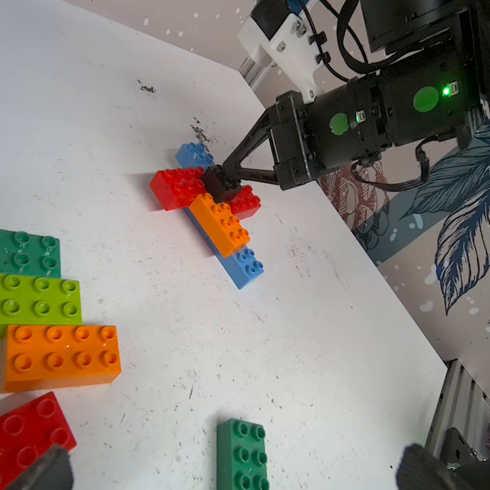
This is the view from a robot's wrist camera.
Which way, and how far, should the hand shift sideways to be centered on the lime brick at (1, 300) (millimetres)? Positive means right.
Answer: -136
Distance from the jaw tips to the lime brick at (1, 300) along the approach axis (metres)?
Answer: 0.108
